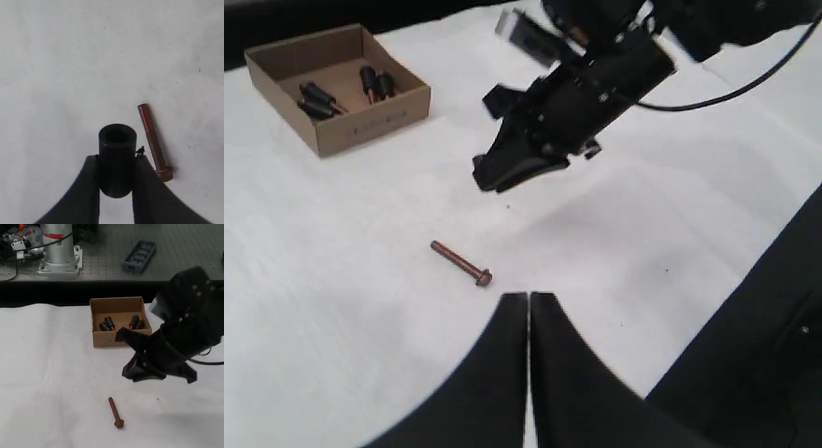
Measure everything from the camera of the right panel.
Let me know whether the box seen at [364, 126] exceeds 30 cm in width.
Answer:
Nope
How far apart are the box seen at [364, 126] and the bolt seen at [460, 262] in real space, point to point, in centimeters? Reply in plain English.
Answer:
The 3D distance between the box seen at [364, 126] and the bolt seen at [460, 262] comes to 20.1 cm.
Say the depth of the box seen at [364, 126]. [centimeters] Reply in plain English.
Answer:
In camera coordinates, the box seen at [364, 126] has a depth of 53.5 cm.
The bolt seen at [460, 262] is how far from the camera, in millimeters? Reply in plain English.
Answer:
The bolt seen at [460, 262] appears at a camera distance of 472 mm.
